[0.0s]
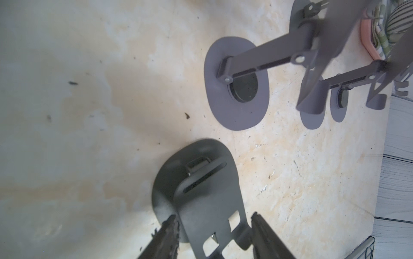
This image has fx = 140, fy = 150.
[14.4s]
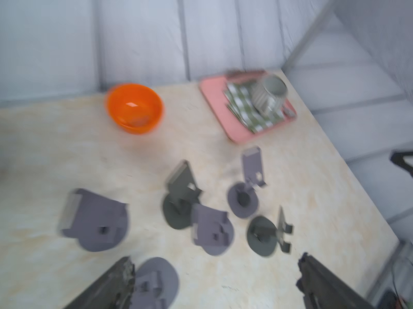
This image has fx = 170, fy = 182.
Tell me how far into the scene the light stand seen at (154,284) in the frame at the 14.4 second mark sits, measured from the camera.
29.5 cm.
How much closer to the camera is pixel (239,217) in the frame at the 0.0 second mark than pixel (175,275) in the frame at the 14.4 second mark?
15.5 cm.
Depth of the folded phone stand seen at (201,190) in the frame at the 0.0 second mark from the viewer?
11.6 cm.
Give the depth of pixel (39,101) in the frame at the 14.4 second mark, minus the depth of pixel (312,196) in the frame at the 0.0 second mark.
12.3 cm.
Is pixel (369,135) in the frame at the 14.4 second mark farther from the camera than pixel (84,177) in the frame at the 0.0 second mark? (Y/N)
Y.
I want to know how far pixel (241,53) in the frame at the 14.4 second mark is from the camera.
56.3 cm.
